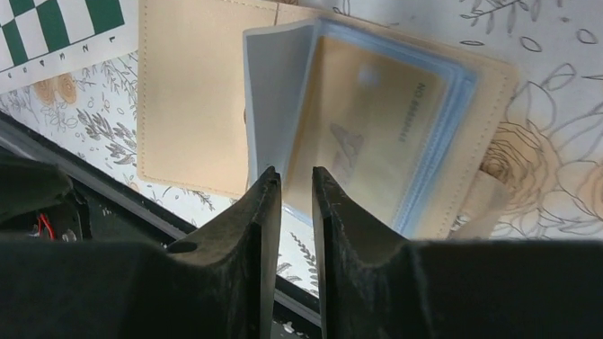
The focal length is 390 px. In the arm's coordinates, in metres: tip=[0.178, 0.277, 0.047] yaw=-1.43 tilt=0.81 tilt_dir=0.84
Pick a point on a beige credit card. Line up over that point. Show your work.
Beige credit card: at (372, 102)
Spot straight below the gripper: (341, 149)
Offset right in the picture ≈ 0.013 m
Offset up in the picture ≈ 0.023 m
Picture right, in the arm's axes = (cos(yaw), sin(yaw)) = (cos(-1.43), sin(-1.43)) = (0.140, -0.990)
Picture up, in the arm's axes = (-sin(yaw), cos(yaw)) = (0.990, 0.140)
Move = offset right × picture right + offset up × picture up = 0.013 × (0.140, -0.990) + 0.023 × (0.990, 0.140) = (0.025, -0.010) m
New position = tip + move = (0.178, 0.277) + (0.025, -0.010) = (0.203, 0.267) m
Distance to move = √(0.025² + (-0.010)²) = 0.027 m
Already lined up (within 0.02 m)? 0.027 ≥ 0.02, so no
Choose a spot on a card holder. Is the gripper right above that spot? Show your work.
Card holder: at (195, 20)
Spot straight below the gripper: (341, 149)
Offset right in the picture ≈ -0.060 m
Offset up in the picture ≈ 0.058 m
Picture right, in the arm's axes = (cos(yaw), sin(yaw)) = (cos(-1.43), sin(-1.43)) = (0.140, -0.990)
Picture up, in the arm's axes = (-sin(yaw), cos(yaw)) = (0.990, 0.140)
Move = offset right × picture right + offset up × picture up = -0.060 × (0.140, -0.990) + 0.058 × (0.990, 0.140) = (0.049, 0.068) m
New position = tip + move = (0.178, 0.277) + (0.049, 0.068) = (0.227, 0.345) m
Distance to move = √(0.049² + 0.068²) = 0.084 m
Lined up (within 0.02 m)? 0.084 ≥ 0.02, so no
